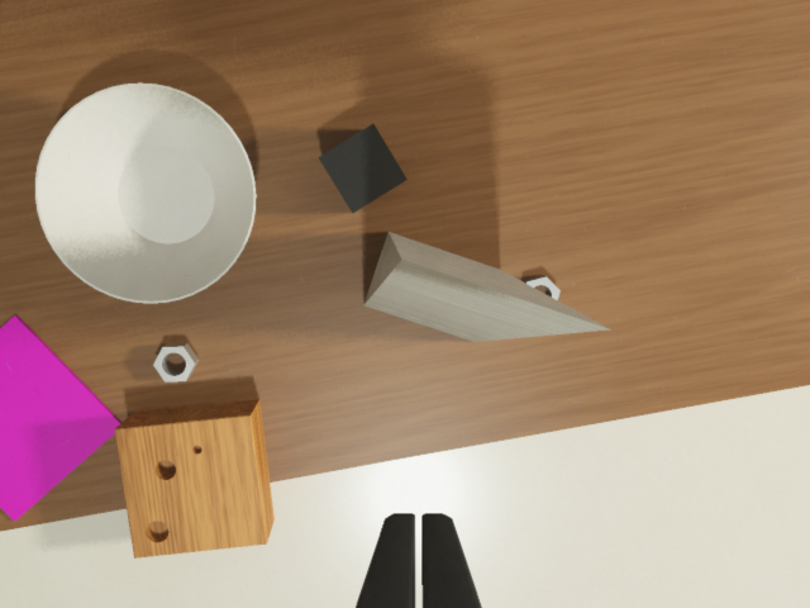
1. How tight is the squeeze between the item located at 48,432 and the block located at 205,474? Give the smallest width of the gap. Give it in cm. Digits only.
0.6
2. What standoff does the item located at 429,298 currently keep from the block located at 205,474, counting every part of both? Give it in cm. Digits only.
7.9
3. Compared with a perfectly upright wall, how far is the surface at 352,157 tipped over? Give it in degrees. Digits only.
90
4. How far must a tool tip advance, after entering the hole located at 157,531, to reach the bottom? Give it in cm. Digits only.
0.6
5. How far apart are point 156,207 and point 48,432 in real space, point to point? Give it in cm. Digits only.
14.0
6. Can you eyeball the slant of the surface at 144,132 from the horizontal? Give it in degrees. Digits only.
53
